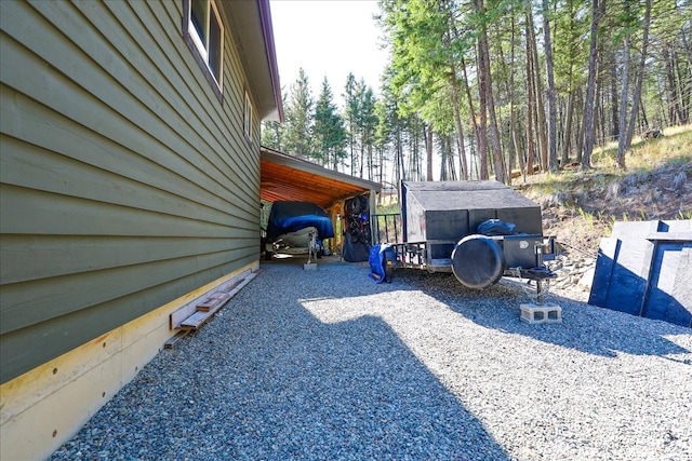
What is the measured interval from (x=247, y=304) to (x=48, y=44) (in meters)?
3.43

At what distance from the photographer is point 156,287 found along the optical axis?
7.88 ft

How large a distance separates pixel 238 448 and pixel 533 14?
582 inches

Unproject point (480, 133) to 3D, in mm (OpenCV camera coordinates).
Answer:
(5012, -3623, 11359)

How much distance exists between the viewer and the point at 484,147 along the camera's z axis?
11.1m

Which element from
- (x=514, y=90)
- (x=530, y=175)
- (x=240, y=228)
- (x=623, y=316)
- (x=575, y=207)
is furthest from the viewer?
(x=514, y=90)

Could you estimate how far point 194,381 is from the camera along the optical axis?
215 cm

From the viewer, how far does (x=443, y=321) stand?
355cm

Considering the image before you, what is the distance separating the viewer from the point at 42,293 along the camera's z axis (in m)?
1.33

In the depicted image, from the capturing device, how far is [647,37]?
473 inches

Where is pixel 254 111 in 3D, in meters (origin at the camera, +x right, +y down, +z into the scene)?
(-2.31, -3.00, 7.70)

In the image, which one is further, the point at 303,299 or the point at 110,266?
the point at 303,299

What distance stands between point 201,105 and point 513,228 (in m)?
4.16

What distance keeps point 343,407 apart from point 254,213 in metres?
6.31

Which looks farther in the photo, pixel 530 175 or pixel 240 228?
pixel 530 175

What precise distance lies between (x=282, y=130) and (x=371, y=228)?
978 inches

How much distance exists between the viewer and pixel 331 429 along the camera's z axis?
1.69 metres

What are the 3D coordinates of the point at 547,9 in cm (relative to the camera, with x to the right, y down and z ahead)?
(653, -717, 988)

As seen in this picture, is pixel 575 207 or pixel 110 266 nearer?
pixel 110 266

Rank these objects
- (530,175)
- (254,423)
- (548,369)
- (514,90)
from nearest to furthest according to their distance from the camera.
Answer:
(254,423), (548,369), (530,175), (514,90)

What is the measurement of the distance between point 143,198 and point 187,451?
1661mm

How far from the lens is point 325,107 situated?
29.3 meters

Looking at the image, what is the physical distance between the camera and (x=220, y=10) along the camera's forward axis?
4.32 meters
